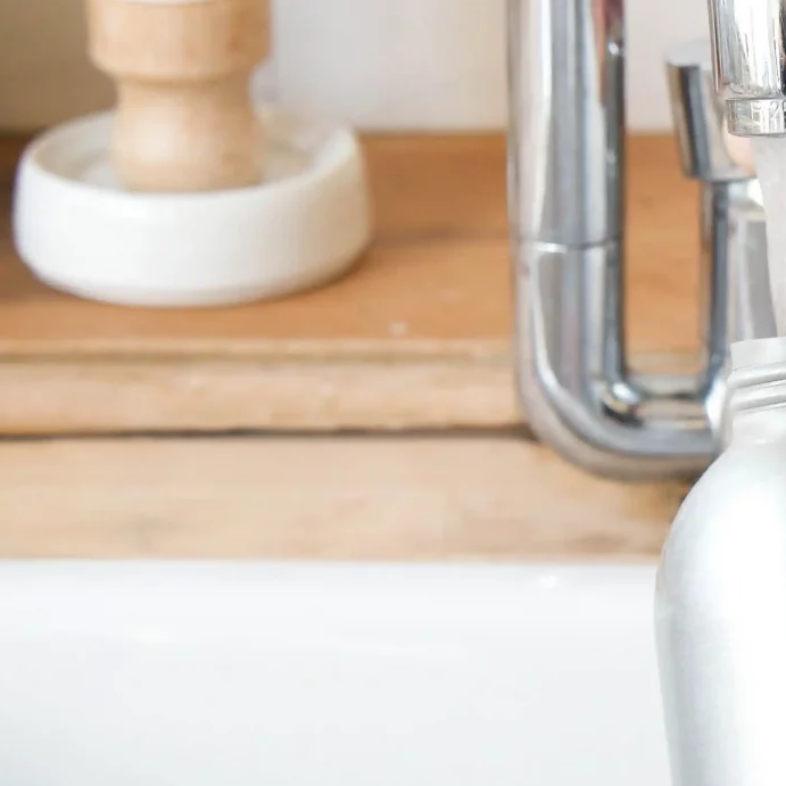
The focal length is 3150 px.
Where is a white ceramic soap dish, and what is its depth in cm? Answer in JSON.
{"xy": [191, 222], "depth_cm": 79.5}
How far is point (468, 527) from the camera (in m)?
0.74
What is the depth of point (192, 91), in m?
0.80
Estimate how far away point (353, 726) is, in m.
0.72
